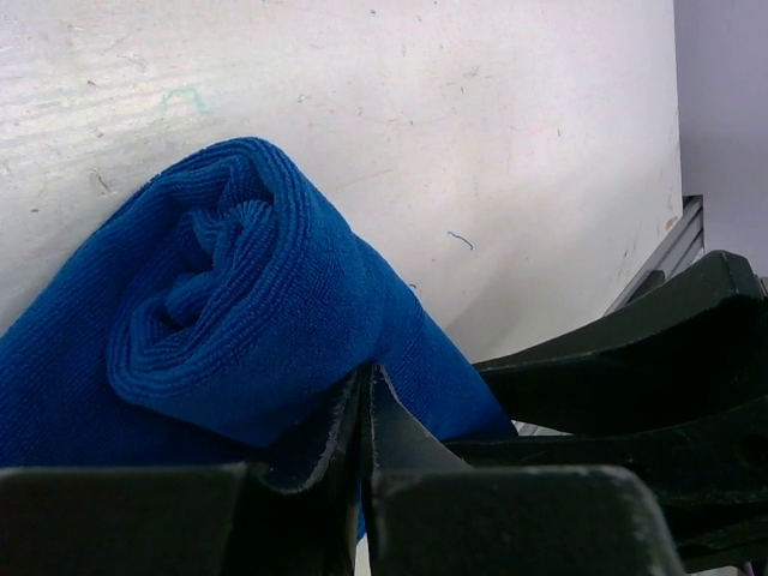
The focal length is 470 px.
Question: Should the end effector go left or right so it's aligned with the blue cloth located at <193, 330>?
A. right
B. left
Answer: B.

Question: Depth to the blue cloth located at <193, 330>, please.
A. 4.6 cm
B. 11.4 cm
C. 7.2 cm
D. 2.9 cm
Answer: B.

